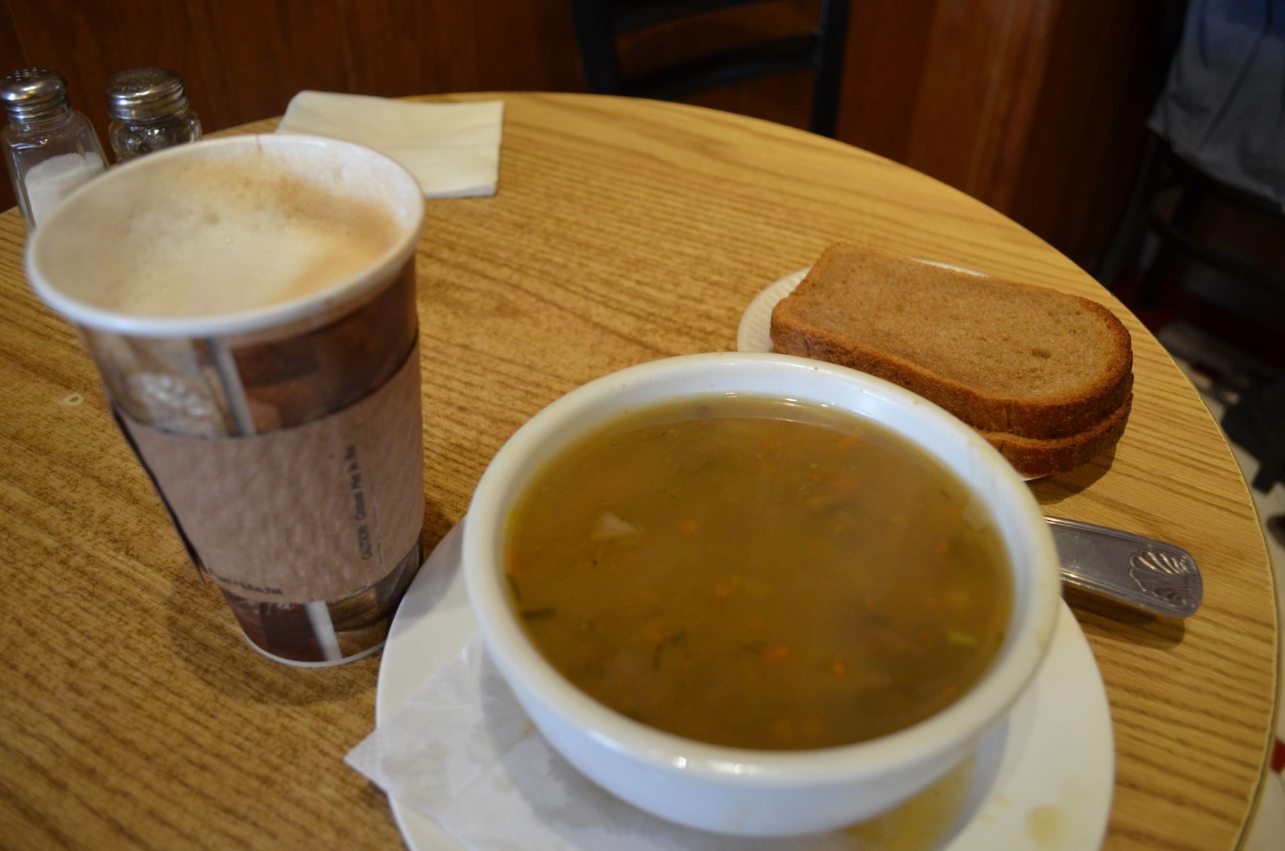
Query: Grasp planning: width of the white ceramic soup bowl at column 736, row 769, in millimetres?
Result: Roughly 131 mm
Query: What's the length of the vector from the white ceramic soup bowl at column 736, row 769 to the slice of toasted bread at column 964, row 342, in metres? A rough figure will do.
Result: Roughly 0.25 m
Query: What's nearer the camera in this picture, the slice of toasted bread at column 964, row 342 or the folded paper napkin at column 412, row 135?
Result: The slice of toasted bread
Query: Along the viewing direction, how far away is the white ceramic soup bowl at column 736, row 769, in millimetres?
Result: Roughly 266 mm
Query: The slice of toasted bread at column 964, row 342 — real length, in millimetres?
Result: Roughly 133 mm
